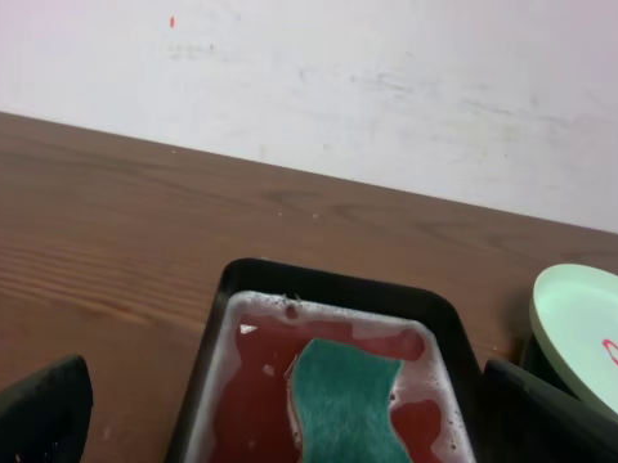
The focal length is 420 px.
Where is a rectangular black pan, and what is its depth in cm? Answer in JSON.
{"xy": [255, 278], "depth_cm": 34.1}
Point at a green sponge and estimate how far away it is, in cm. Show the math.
Location: (346, 399)
Edge pixels: (291, 401), (389, 401)
Apparent size = 389 - 291 = 98 px
Real size: about 6.2 cm
Distance from the camera = focal length * real size / apparent size = 420 * 6.2 / 98 = 26.6 cm
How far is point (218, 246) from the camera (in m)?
0.418
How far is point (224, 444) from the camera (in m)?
0.237
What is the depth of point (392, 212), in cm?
55.6
